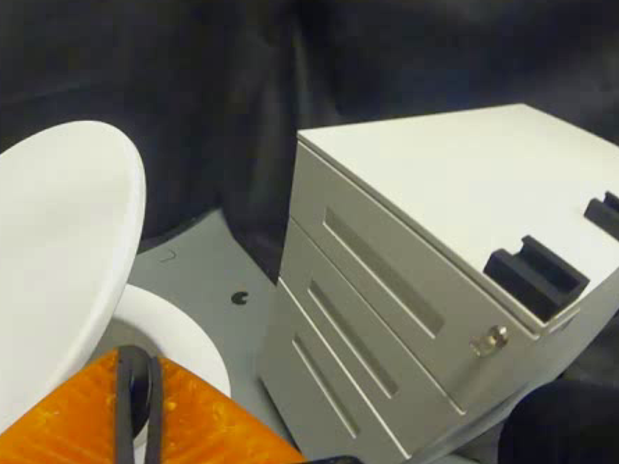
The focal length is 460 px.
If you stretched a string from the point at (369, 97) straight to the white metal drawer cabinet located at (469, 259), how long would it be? 78.6cm
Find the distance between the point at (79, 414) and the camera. 9.9cm
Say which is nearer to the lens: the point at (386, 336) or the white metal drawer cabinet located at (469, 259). the white metal drawer cabinet located at (469, 259)
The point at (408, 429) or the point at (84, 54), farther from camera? the point at (84, 54)
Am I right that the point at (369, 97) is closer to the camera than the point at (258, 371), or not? nope
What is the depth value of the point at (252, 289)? 112.0cm
